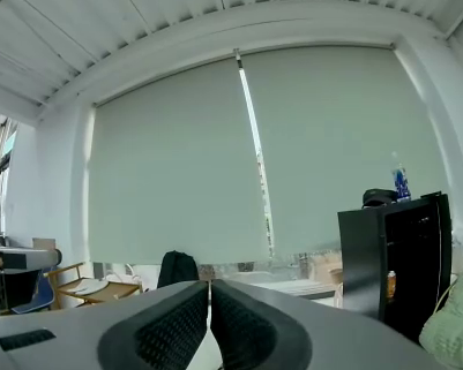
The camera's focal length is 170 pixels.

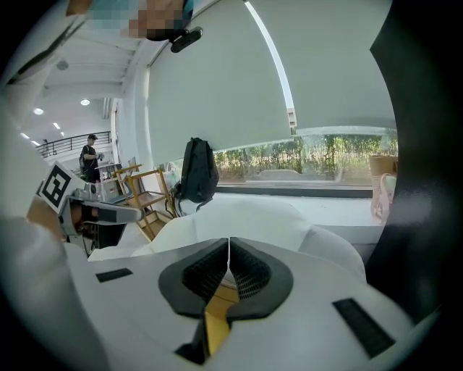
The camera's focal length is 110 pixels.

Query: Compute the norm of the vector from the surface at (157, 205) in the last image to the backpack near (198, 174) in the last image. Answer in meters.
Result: 0.88 metres
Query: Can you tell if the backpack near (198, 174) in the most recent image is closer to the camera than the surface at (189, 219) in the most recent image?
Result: no
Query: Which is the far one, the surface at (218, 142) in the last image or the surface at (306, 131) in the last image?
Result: the surface at (218, 142) in the last image
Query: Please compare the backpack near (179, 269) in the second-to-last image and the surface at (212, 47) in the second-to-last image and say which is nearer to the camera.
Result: the backpack near (179, 269) in the second-to-last image
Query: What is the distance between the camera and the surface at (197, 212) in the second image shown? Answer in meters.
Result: 0.52 metres
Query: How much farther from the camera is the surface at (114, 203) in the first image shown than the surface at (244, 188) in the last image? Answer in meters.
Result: 0.57 metres
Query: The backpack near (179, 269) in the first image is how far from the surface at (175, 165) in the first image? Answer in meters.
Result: 0.82 metres
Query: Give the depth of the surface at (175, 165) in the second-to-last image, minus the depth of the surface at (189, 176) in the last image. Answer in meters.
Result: 0.55 metres
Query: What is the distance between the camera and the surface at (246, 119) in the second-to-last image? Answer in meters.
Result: 1.35 metres
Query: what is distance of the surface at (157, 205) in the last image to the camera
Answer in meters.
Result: 1.21 metres
